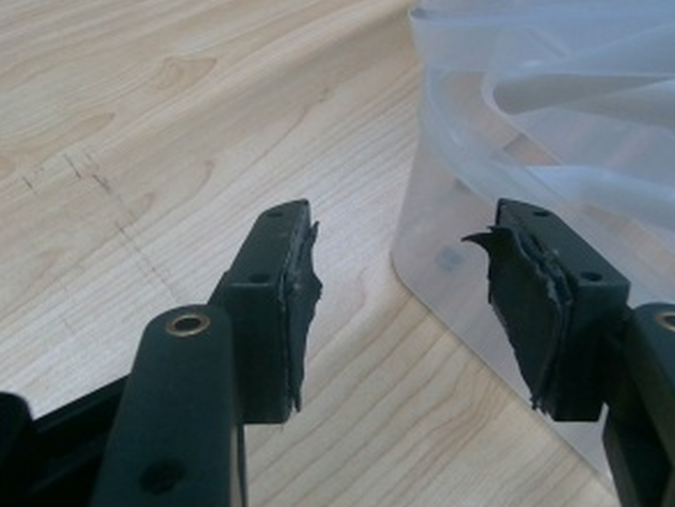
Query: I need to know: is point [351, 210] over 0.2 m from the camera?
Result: yes
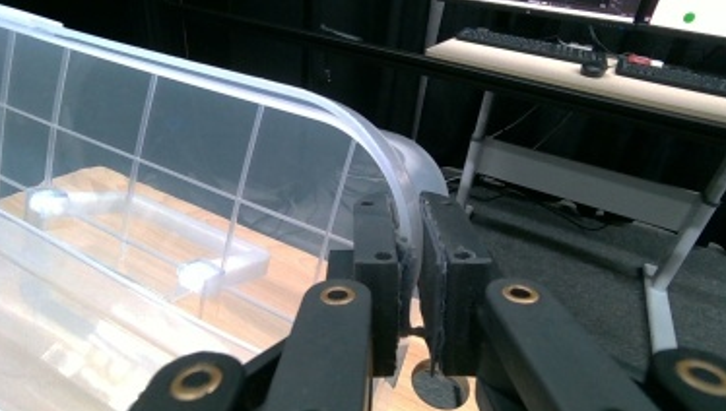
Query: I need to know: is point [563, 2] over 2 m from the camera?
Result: no
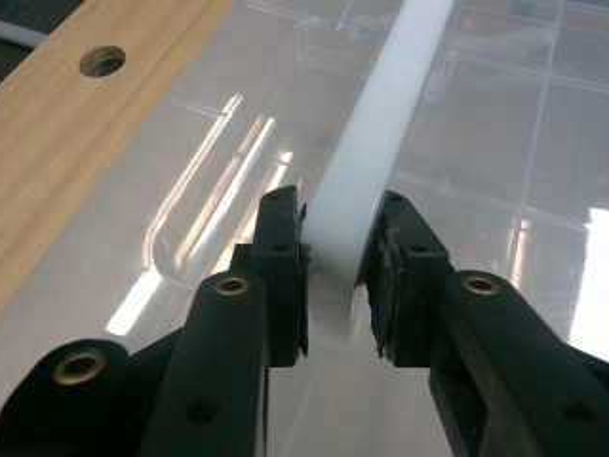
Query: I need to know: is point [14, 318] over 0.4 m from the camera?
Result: no
